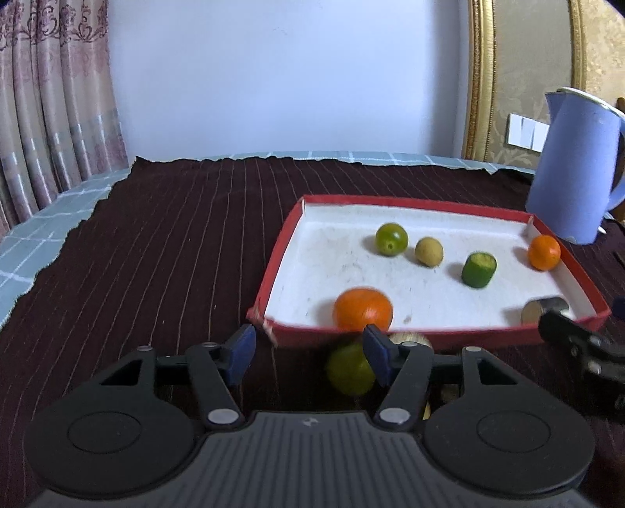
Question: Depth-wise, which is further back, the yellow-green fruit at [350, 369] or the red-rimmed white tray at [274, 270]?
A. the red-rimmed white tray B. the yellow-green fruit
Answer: A

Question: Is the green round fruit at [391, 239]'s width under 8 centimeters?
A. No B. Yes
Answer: B

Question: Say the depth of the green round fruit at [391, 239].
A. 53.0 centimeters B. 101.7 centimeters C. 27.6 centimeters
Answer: C

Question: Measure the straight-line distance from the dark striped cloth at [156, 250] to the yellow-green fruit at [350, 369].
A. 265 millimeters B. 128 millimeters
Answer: A

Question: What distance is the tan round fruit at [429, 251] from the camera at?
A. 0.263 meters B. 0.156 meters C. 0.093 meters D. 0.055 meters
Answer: A

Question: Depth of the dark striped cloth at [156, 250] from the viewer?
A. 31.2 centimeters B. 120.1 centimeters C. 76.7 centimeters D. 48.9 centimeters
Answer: A

